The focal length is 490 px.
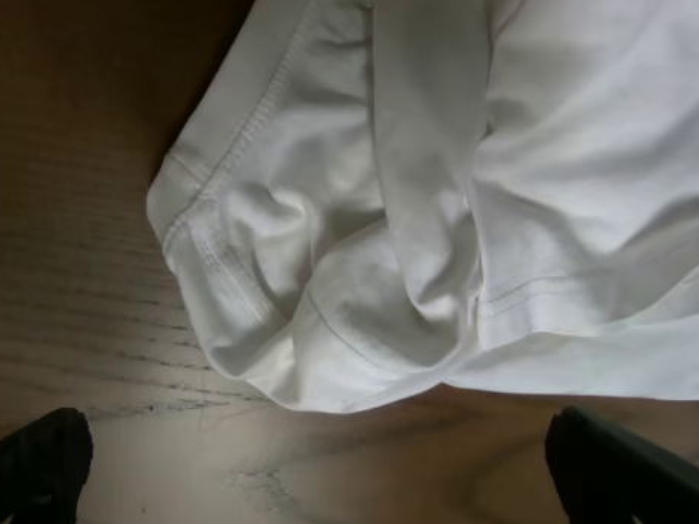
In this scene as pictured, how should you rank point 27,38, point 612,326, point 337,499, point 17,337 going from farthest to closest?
point 337,499
point 612,326
point 17,337
point 27,38

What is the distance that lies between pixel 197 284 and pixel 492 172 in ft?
0.381

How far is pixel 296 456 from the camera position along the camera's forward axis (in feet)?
0.703

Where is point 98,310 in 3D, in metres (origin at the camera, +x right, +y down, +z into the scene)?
(-0.093, 0.018, 0.176)

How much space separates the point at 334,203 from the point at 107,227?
83 mm

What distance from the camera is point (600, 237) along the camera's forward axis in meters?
0.194

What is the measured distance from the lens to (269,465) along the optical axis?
0.212 meters

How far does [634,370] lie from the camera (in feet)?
0.722

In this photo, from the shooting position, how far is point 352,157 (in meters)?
0.183

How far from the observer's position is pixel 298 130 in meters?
0.176

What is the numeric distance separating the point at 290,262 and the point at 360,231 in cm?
2.9

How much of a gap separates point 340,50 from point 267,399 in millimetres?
139

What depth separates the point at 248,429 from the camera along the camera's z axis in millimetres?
205

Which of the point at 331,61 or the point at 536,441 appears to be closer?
the point at 331,61

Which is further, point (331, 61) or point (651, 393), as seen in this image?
point (651, 393)

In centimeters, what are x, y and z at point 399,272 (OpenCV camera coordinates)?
(1.8, 0.4, 18.0)

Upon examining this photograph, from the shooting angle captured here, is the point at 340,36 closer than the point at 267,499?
Yes

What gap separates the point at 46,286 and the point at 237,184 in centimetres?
7.8

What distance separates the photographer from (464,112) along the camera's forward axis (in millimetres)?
174

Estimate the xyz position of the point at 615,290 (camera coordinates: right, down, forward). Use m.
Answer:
(0.104, 0.011, 0.197)

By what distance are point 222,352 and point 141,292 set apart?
0.129 feet

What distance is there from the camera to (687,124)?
0.188 m

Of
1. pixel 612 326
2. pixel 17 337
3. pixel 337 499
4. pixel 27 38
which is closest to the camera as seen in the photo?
pixel 27 38
